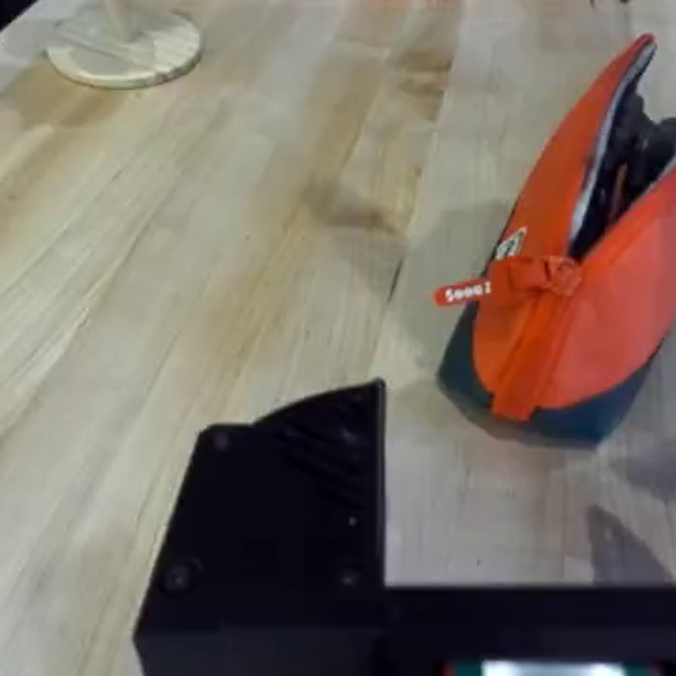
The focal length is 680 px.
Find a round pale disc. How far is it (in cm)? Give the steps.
Position in the image: (100, 59)
Edges: (49, 44), (199, 51)
Size in the image = √((199 - 49)² + (51 - 44)²) = 150 px
Real size ≈ 9.9 cm
Depth = focal length × real size / size in the image = 680 × 9.9 / 150 = 44.9 cm
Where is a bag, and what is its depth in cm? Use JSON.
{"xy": [575, 297], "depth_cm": 24.9}
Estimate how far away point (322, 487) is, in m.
0.12
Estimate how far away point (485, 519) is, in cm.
27.4
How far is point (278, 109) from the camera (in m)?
0.45
